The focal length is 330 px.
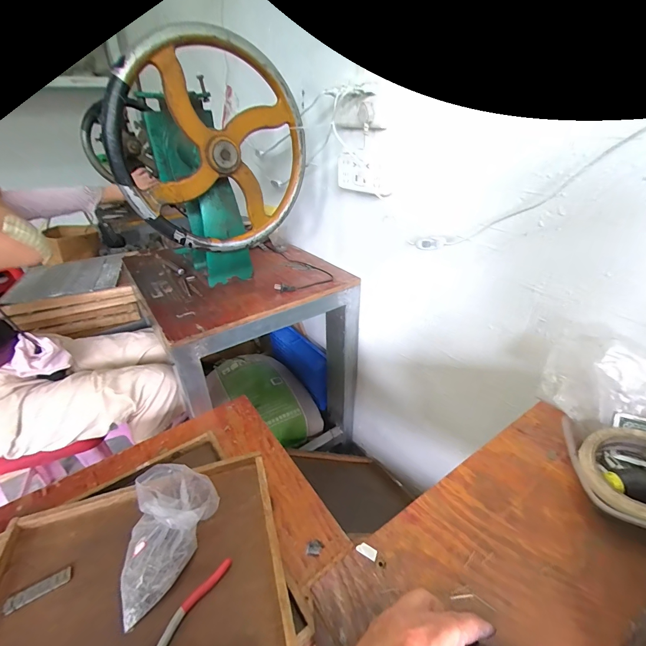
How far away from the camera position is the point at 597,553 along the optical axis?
0.322 m

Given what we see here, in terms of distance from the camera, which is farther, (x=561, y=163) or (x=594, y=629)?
(x=561, y=163)

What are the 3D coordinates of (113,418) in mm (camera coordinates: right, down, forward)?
(-517, 235, 816)

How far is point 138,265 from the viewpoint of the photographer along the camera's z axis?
1018mm

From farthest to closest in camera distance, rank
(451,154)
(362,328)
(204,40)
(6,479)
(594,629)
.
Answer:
(6,479)
(362,328)
(451,154)
(204,40)
(594,629)

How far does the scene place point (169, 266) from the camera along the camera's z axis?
99.4cm

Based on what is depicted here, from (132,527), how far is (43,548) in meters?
0.142

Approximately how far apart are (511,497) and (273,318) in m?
0.570

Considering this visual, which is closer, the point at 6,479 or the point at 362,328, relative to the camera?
the point at 362,328

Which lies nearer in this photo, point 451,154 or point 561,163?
point 561,163

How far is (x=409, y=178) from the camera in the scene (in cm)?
71.0

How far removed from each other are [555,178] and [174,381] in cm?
93.1

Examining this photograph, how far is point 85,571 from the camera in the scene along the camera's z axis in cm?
48.8

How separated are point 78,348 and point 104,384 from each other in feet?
0.707

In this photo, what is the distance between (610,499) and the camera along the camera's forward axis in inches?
13.14

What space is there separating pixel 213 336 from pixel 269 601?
1.531ft

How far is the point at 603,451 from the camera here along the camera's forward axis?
0.387 meters

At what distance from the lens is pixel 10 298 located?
43.00 inches

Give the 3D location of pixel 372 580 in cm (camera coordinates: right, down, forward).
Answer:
(4.6, 23.9, 30.6)

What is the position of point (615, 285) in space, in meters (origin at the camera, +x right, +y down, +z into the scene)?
(0.402, -0.052, 0.456)

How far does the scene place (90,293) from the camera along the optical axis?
1106 mm

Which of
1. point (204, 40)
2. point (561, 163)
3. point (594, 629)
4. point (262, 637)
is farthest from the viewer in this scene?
point (204, 40)

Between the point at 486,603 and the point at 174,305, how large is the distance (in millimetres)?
763
